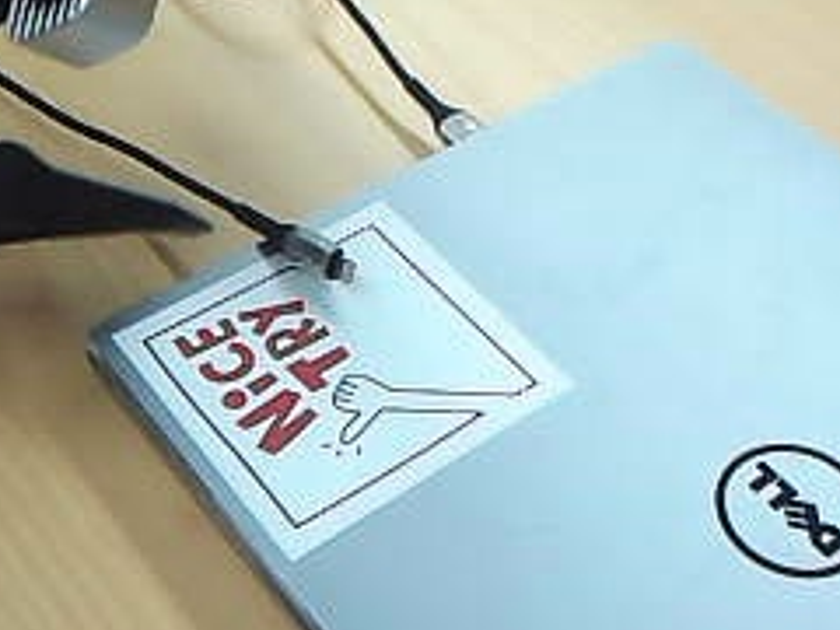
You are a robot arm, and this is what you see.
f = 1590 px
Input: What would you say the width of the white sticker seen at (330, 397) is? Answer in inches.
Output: 3.5in
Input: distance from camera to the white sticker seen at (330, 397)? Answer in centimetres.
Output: 42.0cm
